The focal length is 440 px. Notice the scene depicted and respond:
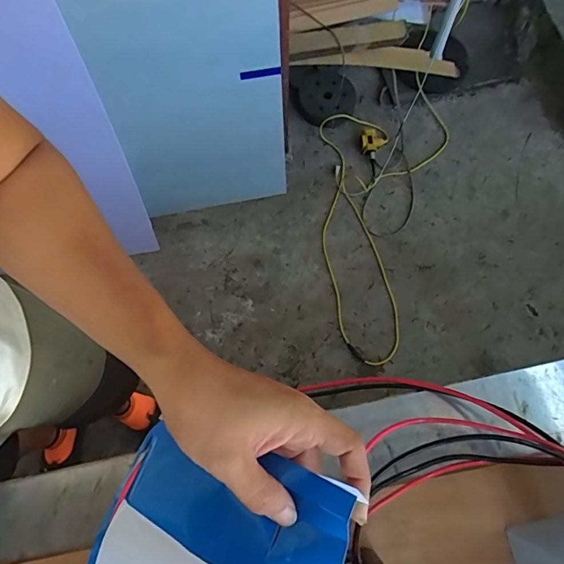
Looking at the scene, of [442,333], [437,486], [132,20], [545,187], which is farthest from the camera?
[545,187]

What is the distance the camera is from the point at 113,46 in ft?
3.774

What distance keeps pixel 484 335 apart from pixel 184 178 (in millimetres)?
1070

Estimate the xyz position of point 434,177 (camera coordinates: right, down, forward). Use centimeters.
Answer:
(53.9, -37.1, 155.0)

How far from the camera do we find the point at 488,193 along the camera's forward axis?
5.038 ft

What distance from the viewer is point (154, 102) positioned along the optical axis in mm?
1299

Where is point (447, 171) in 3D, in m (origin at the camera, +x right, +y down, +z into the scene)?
(0.588, -0.393, 1.558)

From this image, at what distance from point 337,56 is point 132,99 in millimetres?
609

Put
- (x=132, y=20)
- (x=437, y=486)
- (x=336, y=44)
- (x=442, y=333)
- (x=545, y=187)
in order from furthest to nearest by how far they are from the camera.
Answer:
(x=545, y=187), (x=442, y=333), (x=336, y=44), (x=132, y=20), (x=437, y=486)

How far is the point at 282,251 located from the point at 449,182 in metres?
0.643

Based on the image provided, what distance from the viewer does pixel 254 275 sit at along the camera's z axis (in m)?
1.448

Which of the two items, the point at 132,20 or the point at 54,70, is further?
the point at 132,20

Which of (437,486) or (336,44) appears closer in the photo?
(437,486)

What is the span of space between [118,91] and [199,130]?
255mm

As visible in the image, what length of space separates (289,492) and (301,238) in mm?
1243

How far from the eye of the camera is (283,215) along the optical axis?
150.8cm

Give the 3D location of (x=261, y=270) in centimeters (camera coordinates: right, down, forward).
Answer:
(-6.7, -3.7, 145.0)

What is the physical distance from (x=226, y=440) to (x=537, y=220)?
1553mm

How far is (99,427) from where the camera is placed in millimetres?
1218

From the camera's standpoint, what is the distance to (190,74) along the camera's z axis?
1218 millimetres

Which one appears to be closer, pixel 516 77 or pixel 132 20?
pixel 132 20

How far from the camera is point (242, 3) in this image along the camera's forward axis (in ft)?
3.288

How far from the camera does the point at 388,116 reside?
1602 millimetres
